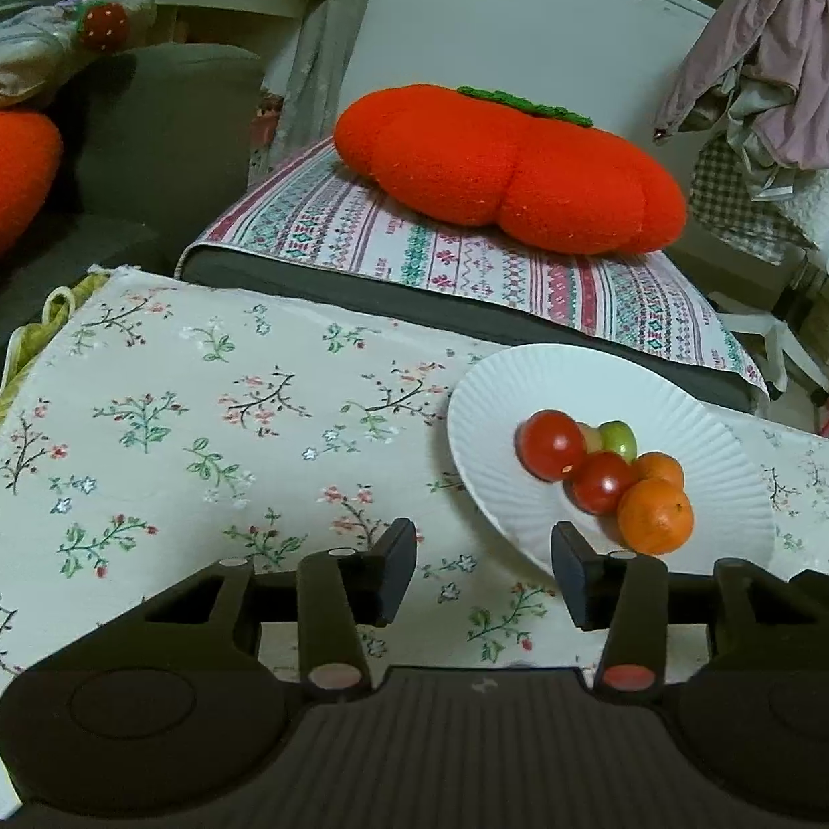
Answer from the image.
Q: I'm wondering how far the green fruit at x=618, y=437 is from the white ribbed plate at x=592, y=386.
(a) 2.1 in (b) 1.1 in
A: (a)
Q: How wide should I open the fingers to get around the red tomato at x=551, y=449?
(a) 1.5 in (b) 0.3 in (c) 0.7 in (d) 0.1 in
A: (a)
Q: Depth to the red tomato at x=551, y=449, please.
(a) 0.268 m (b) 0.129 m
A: (a)
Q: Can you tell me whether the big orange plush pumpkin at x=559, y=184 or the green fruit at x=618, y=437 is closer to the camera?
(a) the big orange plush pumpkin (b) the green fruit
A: (b)
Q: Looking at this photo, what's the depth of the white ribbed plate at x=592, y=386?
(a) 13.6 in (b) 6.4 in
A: (a)
